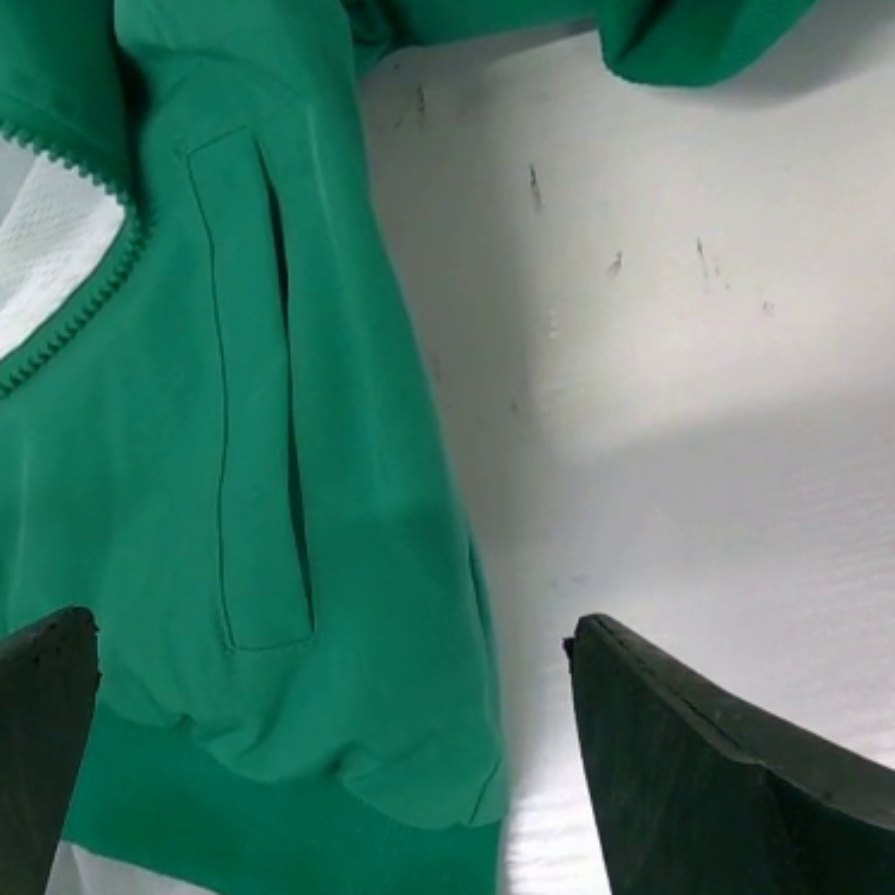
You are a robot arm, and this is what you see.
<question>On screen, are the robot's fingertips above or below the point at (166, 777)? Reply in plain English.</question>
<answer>The robot's fingertips appear above the point at (166, 777) in the photo.</answer>
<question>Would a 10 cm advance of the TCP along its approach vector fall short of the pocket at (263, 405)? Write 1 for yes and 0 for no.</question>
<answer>0</answer>
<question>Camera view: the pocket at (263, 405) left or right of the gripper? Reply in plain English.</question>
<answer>Left, judging by the image.</answer>
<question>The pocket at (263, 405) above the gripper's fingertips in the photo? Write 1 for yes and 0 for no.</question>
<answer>1.</answer>
